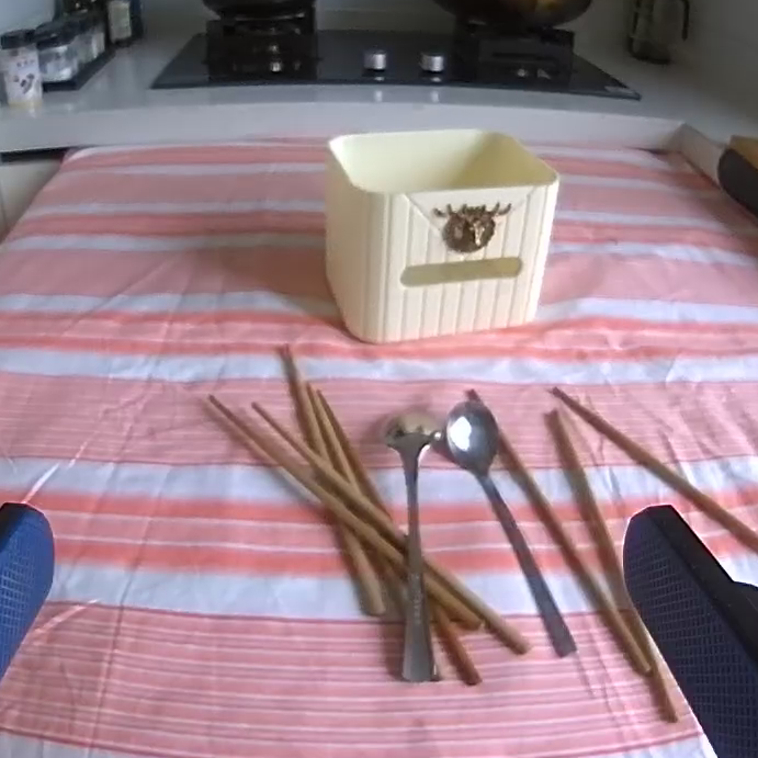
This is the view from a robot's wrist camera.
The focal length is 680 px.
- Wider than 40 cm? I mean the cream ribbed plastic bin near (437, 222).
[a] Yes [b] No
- b
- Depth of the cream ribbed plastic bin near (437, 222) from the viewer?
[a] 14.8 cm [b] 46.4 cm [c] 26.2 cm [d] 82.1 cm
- b
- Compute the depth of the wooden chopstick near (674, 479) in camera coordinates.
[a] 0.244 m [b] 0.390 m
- b
